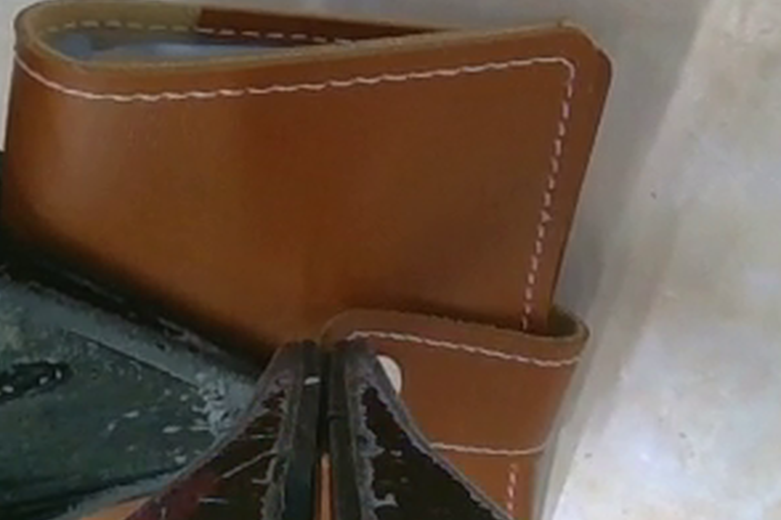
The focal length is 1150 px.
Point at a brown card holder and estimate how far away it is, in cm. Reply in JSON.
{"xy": [298, 171], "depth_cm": 13.6}
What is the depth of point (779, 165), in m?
0.158
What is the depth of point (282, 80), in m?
0.128
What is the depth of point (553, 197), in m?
0.144
